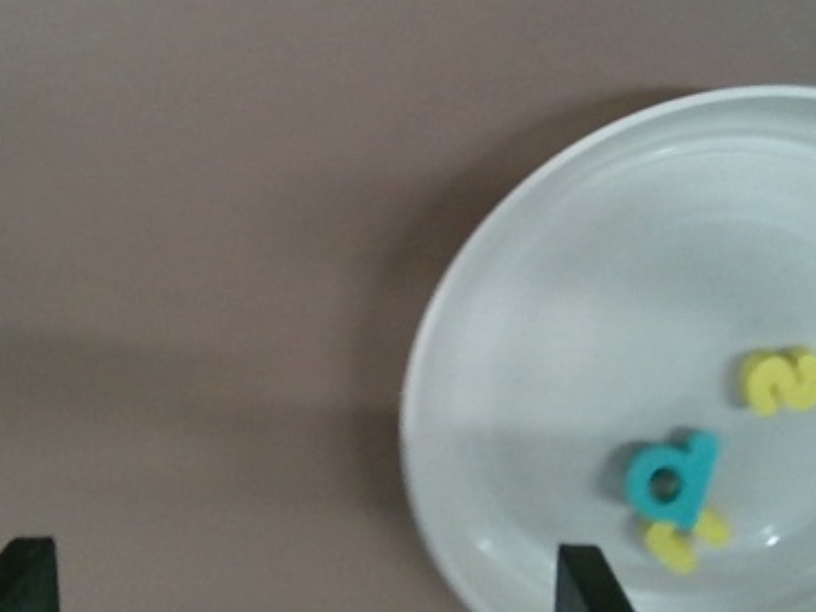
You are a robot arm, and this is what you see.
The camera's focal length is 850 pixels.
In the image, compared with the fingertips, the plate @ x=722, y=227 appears higher.
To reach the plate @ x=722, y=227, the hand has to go right.
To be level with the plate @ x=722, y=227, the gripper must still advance 9.8 cm.
